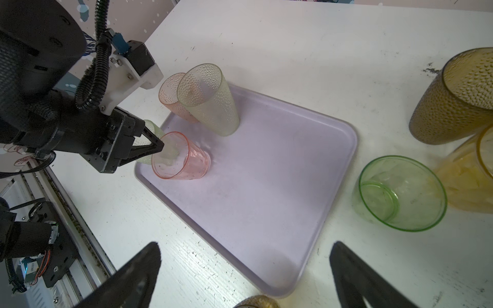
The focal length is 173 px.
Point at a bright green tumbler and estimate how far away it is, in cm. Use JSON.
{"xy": [400, 194], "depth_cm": 23.2}
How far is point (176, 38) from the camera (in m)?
0.553
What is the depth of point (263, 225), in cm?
27.3
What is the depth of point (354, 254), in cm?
8.2
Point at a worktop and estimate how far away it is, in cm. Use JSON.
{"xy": [293, 53], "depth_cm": 39.0}
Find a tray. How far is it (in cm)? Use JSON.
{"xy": [266, 173], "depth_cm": 30.2}
